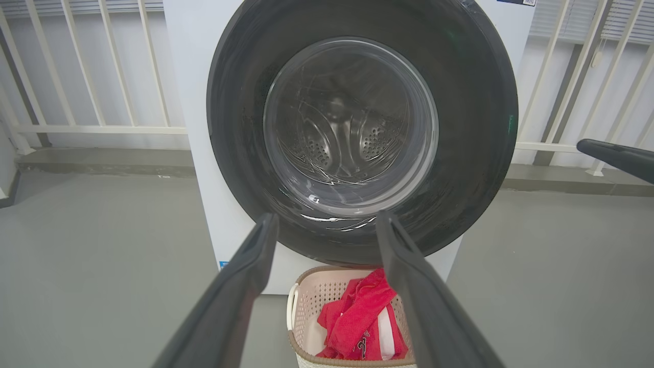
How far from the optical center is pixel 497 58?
354 mm

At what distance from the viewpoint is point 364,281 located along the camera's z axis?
571 millimetres

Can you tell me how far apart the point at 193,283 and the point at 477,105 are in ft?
2.510

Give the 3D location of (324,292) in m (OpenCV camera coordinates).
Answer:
(-0.010, 0.230, 0.589)

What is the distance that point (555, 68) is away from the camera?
1120 millimetres

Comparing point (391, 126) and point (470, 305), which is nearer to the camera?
point (391, 126)

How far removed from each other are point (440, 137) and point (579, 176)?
4.879ft

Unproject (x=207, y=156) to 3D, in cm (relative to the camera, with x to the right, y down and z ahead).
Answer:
(-23.6, -7.6, 48.2)

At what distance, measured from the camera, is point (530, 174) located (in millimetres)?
1328

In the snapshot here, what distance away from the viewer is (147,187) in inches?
41.20

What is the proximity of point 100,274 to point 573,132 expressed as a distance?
2.063 m

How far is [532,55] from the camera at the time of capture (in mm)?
1095

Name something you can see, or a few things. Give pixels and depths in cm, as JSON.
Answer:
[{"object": "perforated steel drum", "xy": [375, 138], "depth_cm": 50.2}]

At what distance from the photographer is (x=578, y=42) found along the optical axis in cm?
104.4

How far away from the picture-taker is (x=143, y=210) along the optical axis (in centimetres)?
90.5

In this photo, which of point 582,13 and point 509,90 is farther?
point 582,13

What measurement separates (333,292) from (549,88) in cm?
142.5

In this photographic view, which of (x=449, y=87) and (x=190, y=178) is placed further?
(x=190, y=178)
